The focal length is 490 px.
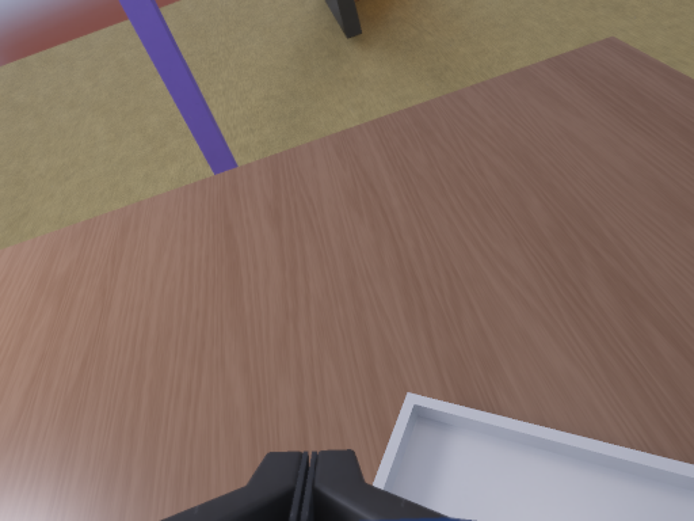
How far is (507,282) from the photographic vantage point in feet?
1.009

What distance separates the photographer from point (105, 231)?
0.485m

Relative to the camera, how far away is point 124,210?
19.83 inches

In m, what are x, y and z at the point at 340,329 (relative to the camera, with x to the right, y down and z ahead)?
(-0.004, 0.044, 0.318)

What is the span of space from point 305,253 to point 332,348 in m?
0.096

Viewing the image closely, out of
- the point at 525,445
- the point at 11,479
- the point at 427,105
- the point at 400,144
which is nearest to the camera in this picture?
the point at 525,445

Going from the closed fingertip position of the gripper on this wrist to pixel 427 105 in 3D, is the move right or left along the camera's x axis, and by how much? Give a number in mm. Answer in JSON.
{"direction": "right", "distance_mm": 88}

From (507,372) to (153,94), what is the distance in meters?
2.669

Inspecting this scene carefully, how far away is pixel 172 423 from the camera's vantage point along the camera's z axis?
11.83 inches

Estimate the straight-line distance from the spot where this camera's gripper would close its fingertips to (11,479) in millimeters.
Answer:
287

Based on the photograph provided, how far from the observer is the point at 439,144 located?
43.5cm

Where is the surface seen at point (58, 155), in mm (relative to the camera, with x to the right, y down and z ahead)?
(-1336, -487, 2292)

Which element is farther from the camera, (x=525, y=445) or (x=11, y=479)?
(x=11, y=479)

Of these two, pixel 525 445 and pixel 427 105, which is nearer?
pixel 525 445

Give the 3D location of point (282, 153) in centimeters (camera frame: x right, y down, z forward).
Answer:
(-6.5, -10.7, 49.9)

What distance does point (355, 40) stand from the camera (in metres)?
2.309

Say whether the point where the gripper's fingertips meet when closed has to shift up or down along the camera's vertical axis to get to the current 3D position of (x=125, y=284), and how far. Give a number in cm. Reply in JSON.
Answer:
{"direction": "up", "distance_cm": 3.3}

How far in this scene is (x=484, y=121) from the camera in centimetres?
44.2

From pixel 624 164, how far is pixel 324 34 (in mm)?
2391

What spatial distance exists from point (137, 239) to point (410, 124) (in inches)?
10.96

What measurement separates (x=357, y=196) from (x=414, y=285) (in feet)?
0.387

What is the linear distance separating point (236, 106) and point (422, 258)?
1986 mm

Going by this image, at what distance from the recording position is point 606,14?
5.969ft

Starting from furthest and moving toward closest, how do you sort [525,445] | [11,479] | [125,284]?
[125,284] > [11,479] > [525,445]

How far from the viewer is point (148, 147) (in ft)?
6.840

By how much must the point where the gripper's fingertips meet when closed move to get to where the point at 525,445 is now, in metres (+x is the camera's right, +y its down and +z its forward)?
(0.092, 0.035, 0.120)

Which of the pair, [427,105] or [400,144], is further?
[427,105]
